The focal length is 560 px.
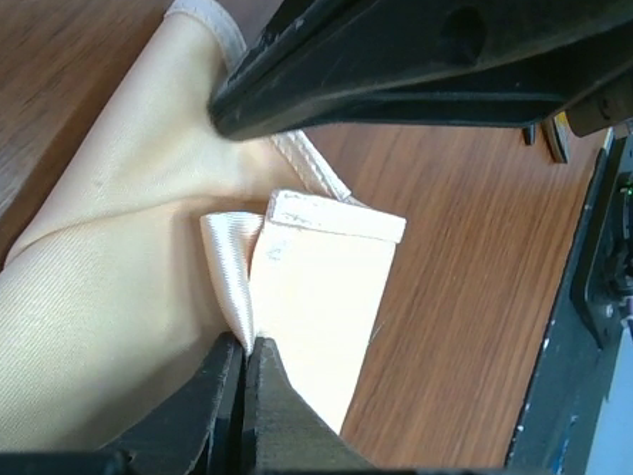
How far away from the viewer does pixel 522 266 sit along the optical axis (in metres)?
0.319

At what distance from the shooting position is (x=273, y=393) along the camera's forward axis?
10.0cm

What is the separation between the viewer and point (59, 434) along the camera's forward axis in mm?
113

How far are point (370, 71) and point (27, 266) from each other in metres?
0.077

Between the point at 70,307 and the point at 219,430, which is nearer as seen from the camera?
the point at 219,430

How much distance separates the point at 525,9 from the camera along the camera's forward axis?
7.1cm

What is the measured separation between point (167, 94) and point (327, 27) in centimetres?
4.8

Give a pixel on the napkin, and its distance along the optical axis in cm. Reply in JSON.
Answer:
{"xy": [127, 280], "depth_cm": 12.6}

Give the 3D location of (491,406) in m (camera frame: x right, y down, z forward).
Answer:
(0.090, 0.087, 0.288)

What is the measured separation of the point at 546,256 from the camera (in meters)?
0.349

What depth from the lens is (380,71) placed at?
0.097m

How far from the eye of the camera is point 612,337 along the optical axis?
43.1cm

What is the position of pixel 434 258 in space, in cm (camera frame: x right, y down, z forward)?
(5.1, 0.9, 24.4)

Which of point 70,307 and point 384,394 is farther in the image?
point 384,394

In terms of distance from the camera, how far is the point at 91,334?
119 mm

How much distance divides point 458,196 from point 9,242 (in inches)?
7.81

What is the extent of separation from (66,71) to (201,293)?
0.201 feet

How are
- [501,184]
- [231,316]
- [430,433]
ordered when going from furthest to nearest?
[501,184] → [430,433] → [231,316]
